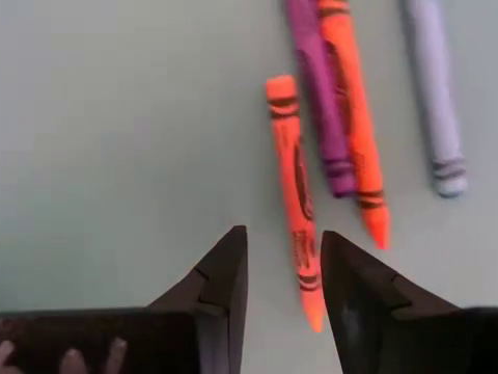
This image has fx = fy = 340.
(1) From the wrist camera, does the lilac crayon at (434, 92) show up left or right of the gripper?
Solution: Right
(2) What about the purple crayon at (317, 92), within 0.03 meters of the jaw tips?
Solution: Nope
